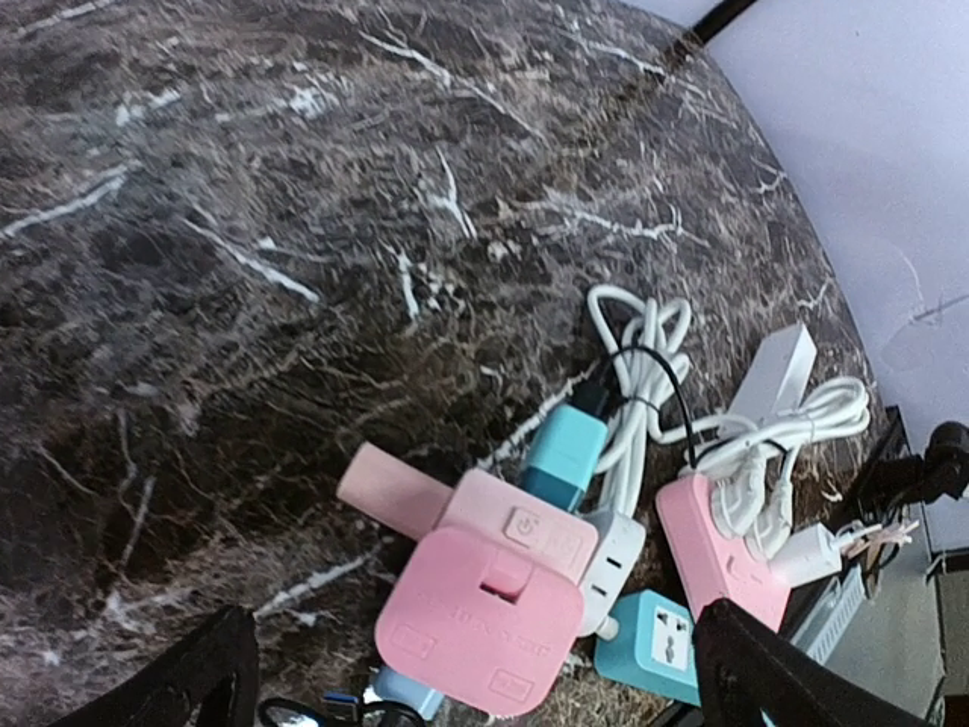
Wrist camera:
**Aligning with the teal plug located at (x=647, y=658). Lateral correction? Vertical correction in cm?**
9.2 cm to the right, then 15.6 cm down

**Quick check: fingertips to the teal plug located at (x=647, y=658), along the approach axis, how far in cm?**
9.4 cm

